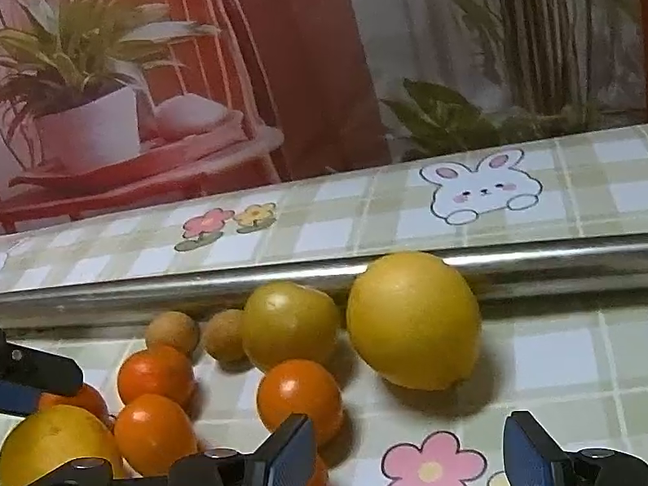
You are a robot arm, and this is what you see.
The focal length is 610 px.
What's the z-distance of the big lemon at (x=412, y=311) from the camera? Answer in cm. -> 25.4 cm.
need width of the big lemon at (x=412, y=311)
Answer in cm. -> 5.8 cm.
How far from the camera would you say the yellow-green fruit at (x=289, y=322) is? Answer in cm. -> 28.1 cm.
